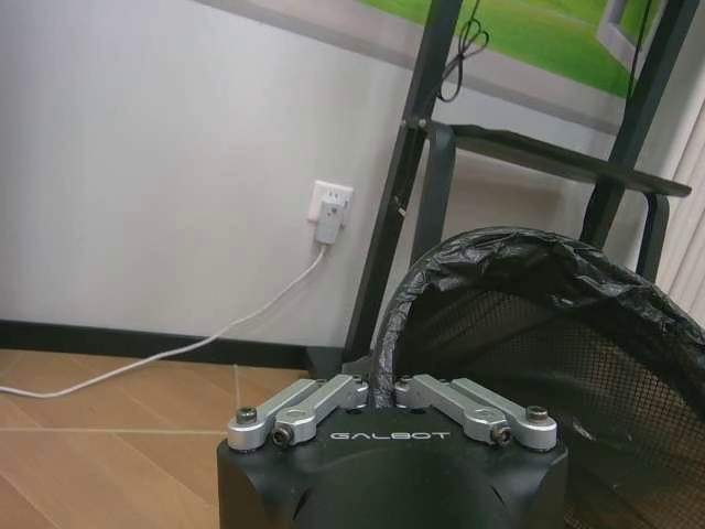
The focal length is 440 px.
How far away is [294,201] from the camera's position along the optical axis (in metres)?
0.897

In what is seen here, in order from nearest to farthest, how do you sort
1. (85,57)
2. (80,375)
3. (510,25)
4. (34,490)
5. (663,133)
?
1. (34,490)
2. (85,57)
3. (80,375)
4. (510,25)
5. (663,133)

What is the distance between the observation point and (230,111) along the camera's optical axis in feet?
2.662

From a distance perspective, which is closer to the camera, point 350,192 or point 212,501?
point 212,501

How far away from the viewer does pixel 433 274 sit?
237mm

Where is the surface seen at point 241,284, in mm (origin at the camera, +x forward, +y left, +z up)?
(923, 241, -30)

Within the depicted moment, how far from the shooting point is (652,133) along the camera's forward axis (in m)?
1.010

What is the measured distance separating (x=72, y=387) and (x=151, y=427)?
0.176 m

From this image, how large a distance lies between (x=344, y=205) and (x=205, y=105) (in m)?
0.327

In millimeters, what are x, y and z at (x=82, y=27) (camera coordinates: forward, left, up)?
(710, 452, 404)

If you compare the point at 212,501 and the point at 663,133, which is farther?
the point at 663,133

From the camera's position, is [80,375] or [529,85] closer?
[80,375]

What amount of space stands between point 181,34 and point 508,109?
2.244 ft

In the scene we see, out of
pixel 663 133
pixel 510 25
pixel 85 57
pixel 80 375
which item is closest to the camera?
pixel 85 57

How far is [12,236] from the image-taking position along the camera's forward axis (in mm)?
778

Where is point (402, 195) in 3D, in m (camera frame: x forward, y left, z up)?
(0.802, -0.088, 0.139)

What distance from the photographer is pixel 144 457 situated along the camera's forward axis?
0.657 m

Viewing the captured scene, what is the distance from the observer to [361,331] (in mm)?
876

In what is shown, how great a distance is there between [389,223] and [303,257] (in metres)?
0.225

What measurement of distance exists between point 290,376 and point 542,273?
0.800 m

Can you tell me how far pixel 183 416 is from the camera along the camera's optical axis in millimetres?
771

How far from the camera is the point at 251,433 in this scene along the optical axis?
0.138 meters

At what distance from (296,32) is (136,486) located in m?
0.798
